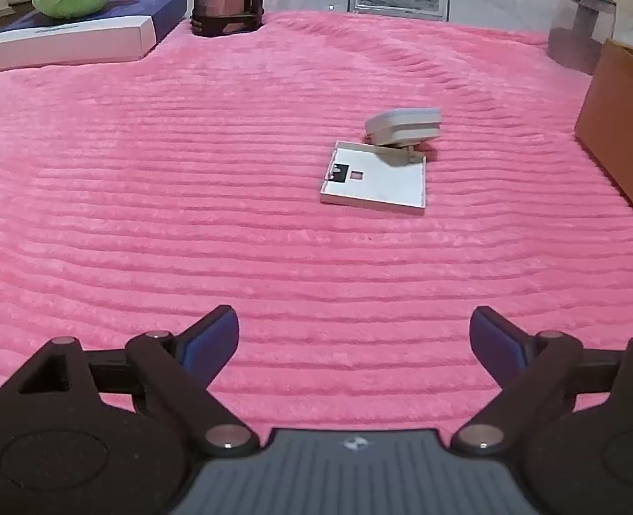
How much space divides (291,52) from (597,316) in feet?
1.762

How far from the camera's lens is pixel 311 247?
0.320m

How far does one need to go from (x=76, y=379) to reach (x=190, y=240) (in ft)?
0.821

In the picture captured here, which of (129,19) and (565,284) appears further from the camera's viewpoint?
(129,19)

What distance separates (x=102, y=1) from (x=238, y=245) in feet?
1.975

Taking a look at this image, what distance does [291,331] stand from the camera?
0.267 metres

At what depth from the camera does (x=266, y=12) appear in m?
0.745

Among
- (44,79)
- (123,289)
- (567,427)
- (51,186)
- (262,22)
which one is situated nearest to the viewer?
(567,427)

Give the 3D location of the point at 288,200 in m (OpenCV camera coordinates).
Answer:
(-0.024, -0.048, 0.359)

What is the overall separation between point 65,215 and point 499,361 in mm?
355

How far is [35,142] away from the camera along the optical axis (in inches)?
16.19

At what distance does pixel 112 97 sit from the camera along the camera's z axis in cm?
48.8

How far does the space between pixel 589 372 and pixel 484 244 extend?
25.5cm

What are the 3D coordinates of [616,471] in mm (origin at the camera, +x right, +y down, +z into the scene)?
(42, 33, 46)

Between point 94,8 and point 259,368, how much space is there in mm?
698

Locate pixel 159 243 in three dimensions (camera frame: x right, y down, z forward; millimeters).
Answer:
(-120, -9, 315)

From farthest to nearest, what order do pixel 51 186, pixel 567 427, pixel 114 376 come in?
1. pixel 51 186
2. pixel 114 376
3. pixel 567 427

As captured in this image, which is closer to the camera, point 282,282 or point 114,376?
point 114,376

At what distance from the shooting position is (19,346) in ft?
0.785

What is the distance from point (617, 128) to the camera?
0.362 metres

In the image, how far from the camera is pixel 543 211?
351 mm

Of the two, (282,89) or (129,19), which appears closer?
(282,89)

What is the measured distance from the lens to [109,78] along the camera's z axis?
52.9 cm
